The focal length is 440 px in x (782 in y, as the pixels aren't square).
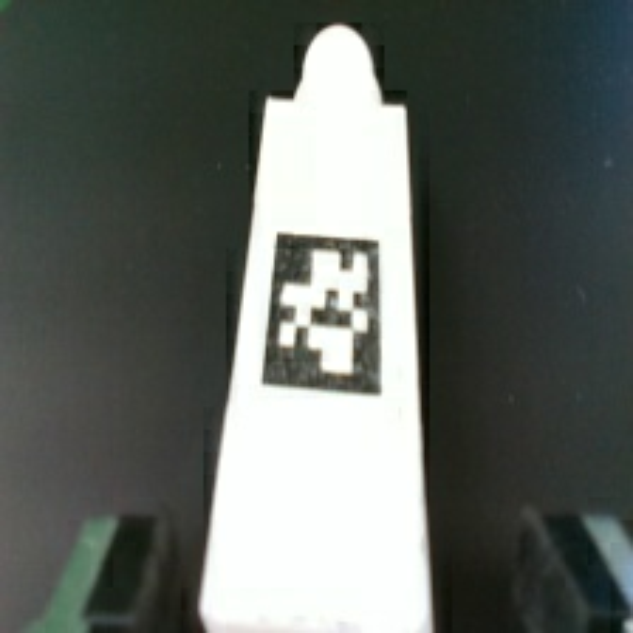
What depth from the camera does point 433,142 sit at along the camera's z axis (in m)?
0.142

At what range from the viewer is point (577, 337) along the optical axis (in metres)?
0.114

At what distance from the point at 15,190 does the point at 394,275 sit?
0.120m

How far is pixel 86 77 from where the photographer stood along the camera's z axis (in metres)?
0.157

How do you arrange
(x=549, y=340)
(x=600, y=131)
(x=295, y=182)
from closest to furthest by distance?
(x=295, y=182), (x=549, y=340), (x=600, y=131)

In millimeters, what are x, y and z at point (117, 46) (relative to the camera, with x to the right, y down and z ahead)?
(-75, -55, 164)

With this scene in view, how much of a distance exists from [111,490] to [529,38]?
15.9cm

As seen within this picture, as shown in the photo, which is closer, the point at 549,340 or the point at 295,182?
the point at 295,182

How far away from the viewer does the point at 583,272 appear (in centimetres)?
12.2

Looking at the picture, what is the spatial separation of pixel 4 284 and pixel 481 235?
13.3cm

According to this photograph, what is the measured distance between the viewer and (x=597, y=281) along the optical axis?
12.1 centimetres

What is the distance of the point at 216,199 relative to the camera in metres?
0.134

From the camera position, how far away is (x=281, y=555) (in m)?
0.065

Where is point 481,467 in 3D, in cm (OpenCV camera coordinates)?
(3.6, 2.0, 10.1)

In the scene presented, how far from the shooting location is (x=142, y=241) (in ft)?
0.420

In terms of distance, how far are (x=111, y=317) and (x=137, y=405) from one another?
19 millimetres

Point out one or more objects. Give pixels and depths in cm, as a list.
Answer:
- dark desk [86, 227]: 13.0 cm
- white leg [326, 368]: 7.6 cm
